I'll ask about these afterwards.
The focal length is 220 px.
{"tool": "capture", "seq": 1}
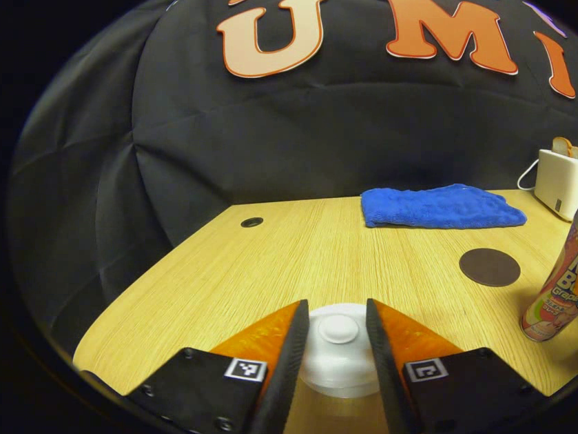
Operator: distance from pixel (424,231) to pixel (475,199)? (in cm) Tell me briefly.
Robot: About 17.4 centimetres.
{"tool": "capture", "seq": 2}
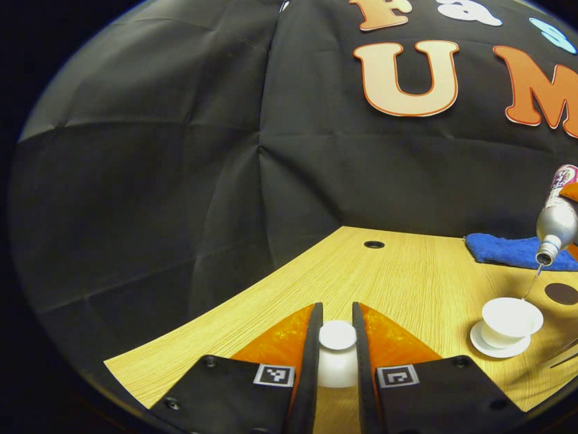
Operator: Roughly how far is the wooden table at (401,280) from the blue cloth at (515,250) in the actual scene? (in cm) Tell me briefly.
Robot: About 34.7 centimetres.
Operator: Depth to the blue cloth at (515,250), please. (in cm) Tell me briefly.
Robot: About 31.8 centimetres.
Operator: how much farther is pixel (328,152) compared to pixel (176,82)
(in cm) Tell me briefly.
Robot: Looks like 26.3 centimetres.
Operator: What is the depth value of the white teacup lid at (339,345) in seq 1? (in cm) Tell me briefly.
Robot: 11.6 centimetres.
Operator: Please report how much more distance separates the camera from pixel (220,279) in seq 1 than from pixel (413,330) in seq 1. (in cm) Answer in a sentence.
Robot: Pixel (220,279) in seq 1 sits 23.0 centimetres further back.
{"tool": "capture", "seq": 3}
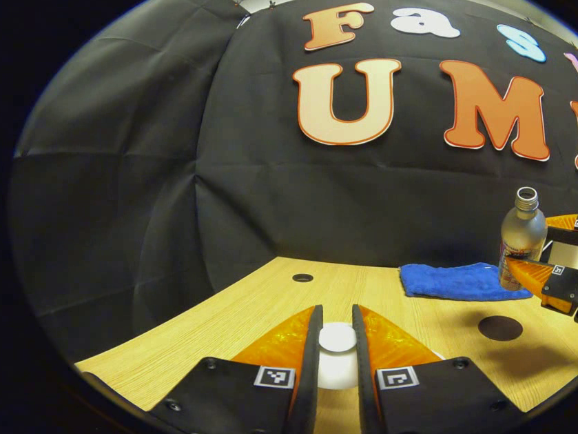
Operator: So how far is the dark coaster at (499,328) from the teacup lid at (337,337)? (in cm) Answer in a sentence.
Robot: The distance is about 39.2 centimetres.
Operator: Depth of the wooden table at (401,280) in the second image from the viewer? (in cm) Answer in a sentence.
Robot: It's about 35.1 centimetres away.
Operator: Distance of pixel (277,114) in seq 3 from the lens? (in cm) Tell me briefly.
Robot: 61.6 centimetres.
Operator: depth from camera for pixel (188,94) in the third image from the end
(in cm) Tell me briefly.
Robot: Looks like 50.3 centimetres.
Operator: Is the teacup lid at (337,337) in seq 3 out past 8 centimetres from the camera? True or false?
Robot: true
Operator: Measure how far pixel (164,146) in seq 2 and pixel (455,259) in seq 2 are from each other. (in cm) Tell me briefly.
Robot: 74.0 centimetres or so.
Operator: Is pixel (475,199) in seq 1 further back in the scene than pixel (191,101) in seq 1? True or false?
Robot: false
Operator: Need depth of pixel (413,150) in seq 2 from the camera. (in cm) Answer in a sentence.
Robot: I'd estimate 51.6 centimetres.
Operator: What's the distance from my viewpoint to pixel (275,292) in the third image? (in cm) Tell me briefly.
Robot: 47.5 centimetres.
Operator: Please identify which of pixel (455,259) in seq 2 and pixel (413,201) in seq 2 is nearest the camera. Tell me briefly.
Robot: pixel (455,259) in seq 2
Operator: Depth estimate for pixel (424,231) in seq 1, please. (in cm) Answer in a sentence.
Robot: I'd estimate 34.7 centimetres.
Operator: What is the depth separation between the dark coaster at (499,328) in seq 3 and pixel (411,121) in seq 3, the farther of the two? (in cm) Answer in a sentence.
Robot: Pixel (411,121) in seq 3 sits 26.7 centimetres further back.
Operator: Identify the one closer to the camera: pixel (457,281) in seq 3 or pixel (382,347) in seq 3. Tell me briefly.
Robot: Going with pixel (382,347) in seq 3.
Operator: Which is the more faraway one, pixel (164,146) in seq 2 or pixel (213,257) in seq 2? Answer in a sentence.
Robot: That's pixel (213,257) in seq 2.
